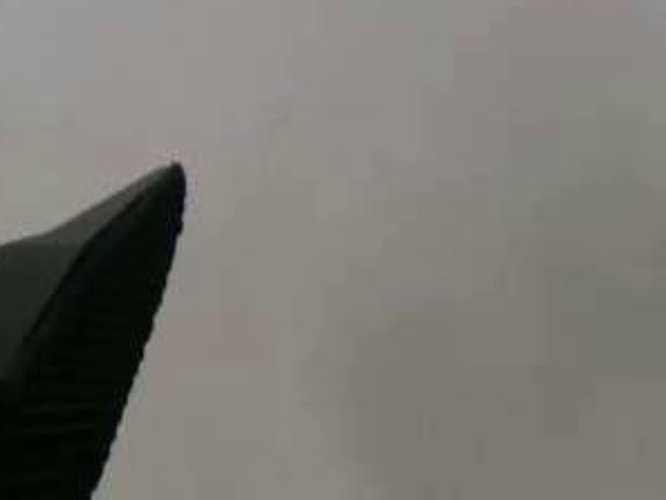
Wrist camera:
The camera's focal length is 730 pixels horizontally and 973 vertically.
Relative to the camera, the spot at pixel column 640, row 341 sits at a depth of 0.47 m.
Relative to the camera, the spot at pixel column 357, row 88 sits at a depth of 0.43 m.
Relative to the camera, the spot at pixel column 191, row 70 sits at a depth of 0.43 m.
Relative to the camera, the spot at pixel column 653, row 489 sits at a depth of 0.51 m.
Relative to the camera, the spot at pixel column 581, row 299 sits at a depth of 0.46 m.
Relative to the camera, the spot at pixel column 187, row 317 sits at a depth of 0.48 m.
